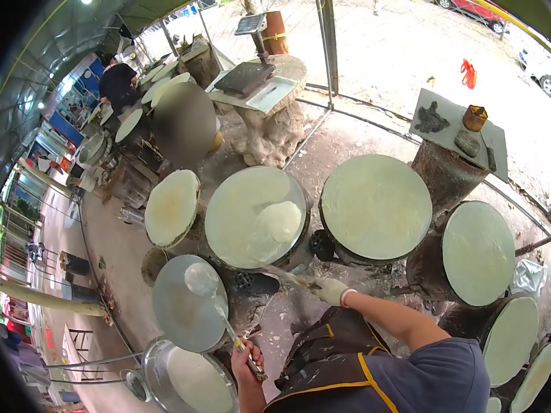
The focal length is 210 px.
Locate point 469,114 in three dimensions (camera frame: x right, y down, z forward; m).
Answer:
(0.763, -0.382, 0.516)

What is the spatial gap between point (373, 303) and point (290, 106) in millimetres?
1460

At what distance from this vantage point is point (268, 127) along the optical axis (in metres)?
1.539

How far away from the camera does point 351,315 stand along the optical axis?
0.604 metres

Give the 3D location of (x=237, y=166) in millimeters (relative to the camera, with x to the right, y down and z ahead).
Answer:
(-381, -390, 2038)

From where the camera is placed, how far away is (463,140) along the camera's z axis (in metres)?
0.545

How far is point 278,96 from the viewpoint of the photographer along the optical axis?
1.136 metres

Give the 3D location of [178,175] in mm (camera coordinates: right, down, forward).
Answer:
(-487, -155, 968)

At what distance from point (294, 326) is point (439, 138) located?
4.600ft

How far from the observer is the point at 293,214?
0.711m

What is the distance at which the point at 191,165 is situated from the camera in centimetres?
221.5

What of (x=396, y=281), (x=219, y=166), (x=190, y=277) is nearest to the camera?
(x=190, y=277)

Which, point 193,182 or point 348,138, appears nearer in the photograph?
point 193,182

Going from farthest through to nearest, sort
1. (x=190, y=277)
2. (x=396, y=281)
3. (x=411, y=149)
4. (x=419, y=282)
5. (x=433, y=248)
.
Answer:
(x=411, y=149) > (x=396, y=281) > (x=419, y=282) > (x=433, y=248) > (x=190, y=277)

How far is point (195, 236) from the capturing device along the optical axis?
105.2 cm

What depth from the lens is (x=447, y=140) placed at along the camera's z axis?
1.914 feet

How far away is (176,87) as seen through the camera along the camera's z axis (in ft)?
4.981

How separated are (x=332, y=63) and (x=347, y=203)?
6.250 ft

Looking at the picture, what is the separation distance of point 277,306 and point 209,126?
1.655m

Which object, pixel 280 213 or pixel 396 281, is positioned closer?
pixel 280 213

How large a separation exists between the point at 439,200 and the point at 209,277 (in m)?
1.076

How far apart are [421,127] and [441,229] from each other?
39.0cm

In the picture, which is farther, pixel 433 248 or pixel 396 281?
pixel 396 281
